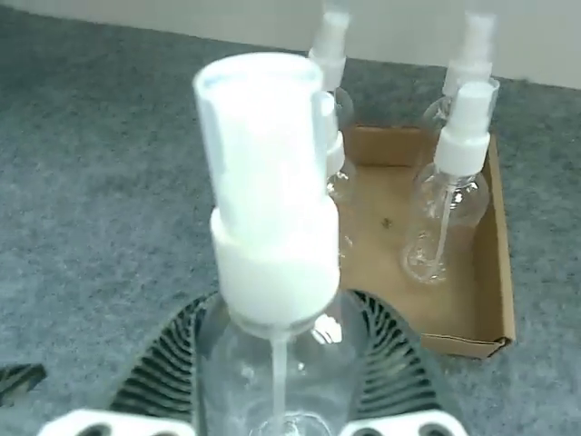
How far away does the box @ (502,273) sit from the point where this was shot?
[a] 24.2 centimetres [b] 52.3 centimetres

a

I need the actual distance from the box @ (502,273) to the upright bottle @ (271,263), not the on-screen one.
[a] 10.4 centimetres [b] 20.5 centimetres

b

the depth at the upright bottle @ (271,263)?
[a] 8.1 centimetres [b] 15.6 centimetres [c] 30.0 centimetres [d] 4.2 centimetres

a

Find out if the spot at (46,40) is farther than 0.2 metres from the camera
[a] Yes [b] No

a

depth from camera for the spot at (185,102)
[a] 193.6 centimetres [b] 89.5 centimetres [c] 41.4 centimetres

c

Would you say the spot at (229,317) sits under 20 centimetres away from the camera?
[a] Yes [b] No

a

